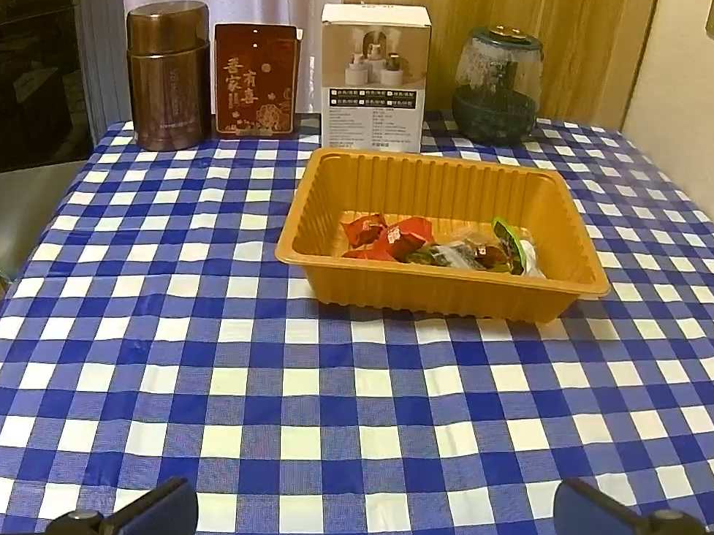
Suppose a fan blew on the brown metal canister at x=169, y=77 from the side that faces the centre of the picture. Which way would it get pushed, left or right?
left
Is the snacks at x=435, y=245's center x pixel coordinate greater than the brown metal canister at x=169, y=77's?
yes
